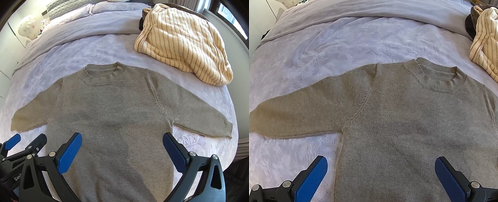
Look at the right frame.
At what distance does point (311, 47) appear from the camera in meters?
0.42

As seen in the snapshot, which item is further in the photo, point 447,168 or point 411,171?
point 411,171

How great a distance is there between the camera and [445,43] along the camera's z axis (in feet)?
1.25

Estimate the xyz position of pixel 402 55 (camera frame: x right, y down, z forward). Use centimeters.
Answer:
(8.3, -13.6, 35.8)

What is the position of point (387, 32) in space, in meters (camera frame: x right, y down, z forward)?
(0.048, -0.251, 0.419)

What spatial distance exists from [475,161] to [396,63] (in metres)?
0.32

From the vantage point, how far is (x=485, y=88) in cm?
27.9

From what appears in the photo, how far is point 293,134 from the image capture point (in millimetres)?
272

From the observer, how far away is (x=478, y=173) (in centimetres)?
18.2

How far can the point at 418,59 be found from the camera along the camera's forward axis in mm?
335

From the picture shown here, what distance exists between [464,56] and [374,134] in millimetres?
401

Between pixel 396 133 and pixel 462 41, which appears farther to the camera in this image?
pixel 462 41

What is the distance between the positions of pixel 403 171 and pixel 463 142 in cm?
15.2

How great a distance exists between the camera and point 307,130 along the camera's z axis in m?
0.28

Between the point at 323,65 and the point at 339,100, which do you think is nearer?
the point at 339,100

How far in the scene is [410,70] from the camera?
321 mm

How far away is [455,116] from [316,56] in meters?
0.44

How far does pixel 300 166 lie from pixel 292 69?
0.32 m

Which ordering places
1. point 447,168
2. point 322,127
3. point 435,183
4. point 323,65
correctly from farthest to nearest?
1. point 323,65
2. point 322,127
3. point 435,183
4. point 447,168

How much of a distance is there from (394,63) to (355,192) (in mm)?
330

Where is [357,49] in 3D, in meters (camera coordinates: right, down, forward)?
(-0.050, -0.163, 0.382)

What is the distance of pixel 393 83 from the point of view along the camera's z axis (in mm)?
310

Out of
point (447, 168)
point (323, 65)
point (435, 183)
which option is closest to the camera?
point (447, 168)
